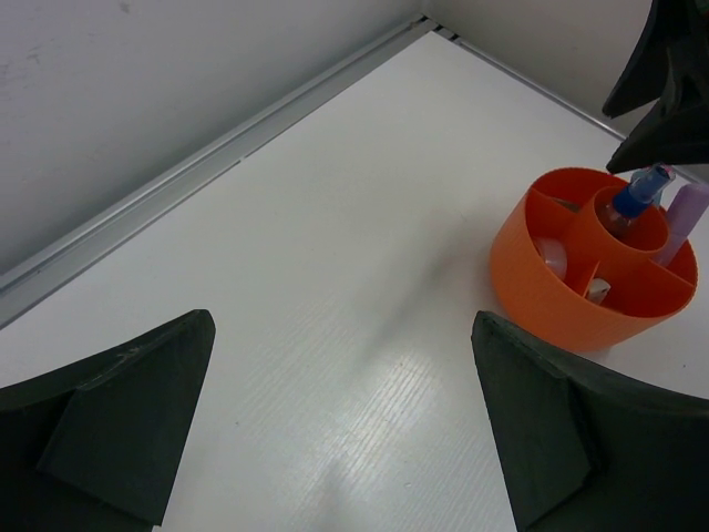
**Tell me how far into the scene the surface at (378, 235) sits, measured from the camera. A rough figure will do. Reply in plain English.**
As far as I can tell, the surface at (378, 235) is 42 cm from the camera.

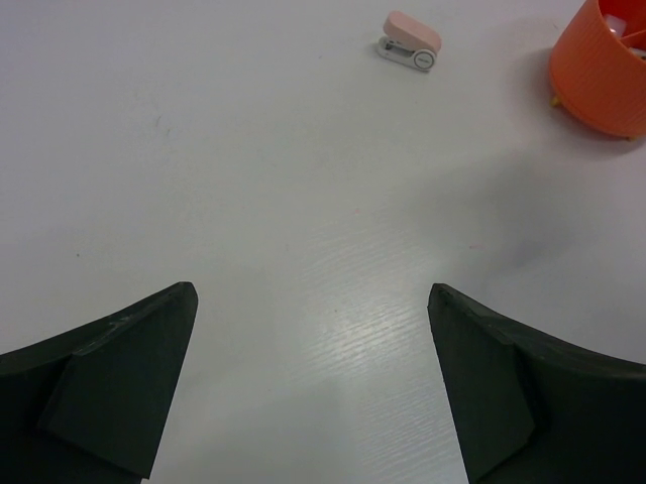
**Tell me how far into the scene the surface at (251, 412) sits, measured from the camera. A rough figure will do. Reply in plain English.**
As far as I can tell, the surface at (251, 412) is 29 cm from the camera.

